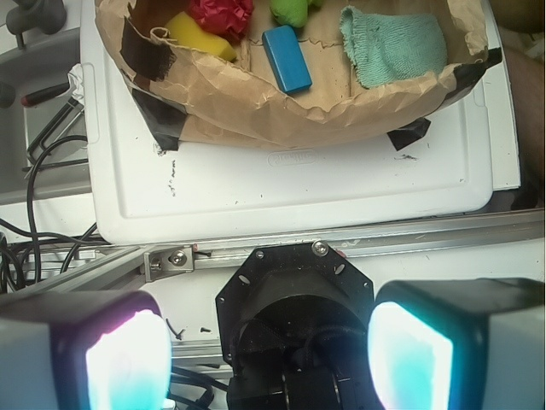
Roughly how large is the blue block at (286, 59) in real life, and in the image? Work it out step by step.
Physical size ≈ 6.7 cm
Edge pixels: (275, 28), (297, 90)
Size in the image = sqrt((297 - 275)^2 + (90 - 28)^2) = 66 px
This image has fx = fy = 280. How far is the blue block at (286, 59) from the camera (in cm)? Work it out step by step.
Depth = focal length * physical size / size in the image = 280 * 6.7 / 66 = 28.4 cm
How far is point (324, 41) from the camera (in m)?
0.297
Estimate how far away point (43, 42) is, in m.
0.350
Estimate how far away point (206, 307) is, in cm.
30.1
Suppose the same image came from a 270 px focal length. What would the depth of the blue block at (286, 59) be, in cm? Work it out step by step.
Depth = focal length * physical size / size in the image = 270 * 6.7 / 66 = 27.4 cm
